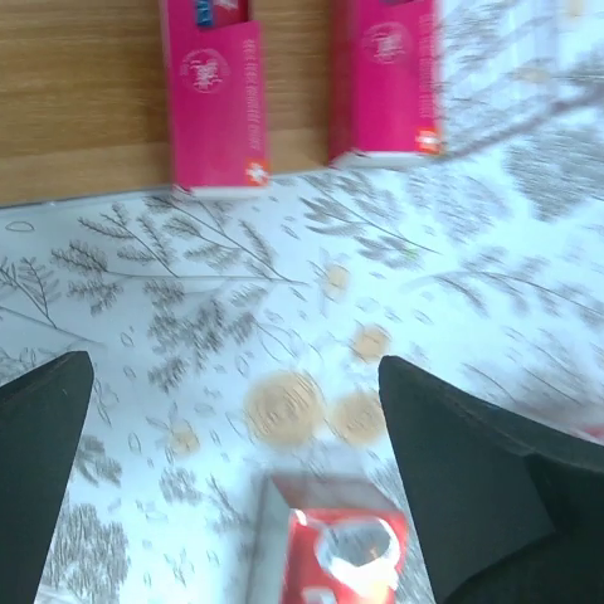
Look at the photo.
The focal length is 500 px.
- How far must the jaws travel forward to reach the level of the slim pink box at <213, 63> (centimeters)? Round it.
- Roughly 10 cm.
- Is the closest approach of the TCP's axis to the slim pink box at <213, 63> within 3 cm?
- No.
